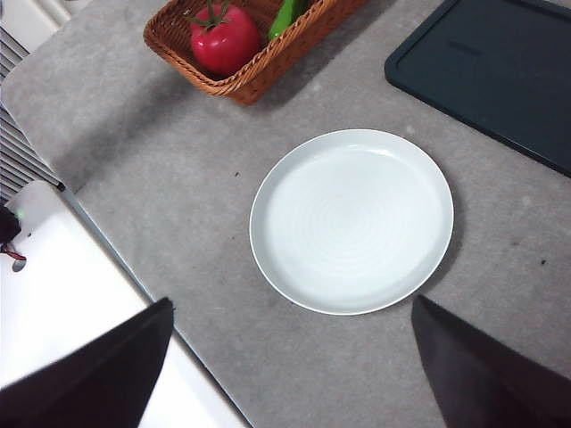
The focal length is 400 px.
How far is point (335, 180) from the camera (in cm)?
40.2
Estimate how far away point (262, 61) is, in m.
0.422
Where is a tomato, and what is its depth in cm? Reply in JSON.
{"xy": [225, 39], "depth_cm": 44.7}
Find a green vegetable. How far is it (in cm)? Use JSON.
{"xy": [284, 18], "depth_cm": 46.9}
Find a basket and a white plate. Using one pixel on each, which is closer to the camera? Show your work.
Basket: pixel (167, 30), depth ≈ 52.3 cm
White plate: pixel (351, 218), depth ≈ 38.0 cm
Compare the depths: 38.0 < 52.3
Answer: white plate
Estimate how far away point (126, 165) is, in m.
0.503
